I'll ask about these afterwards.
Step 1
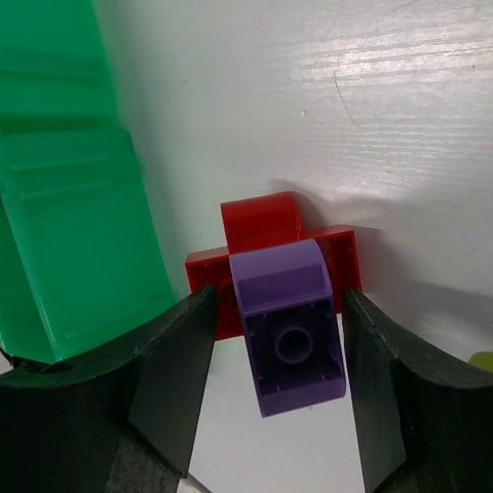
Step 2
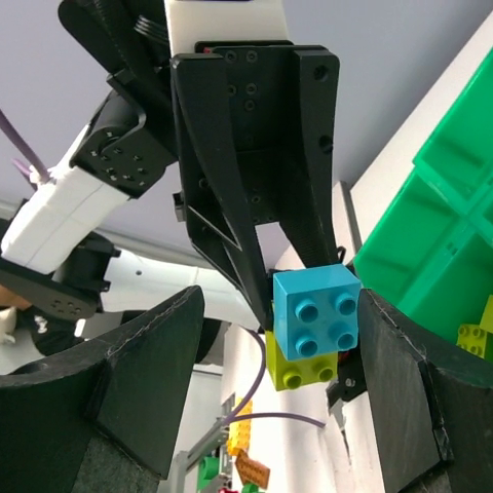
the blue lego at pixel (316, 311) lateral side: Right.
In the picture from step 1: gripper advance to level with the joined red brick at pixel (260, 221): 1.1 in.
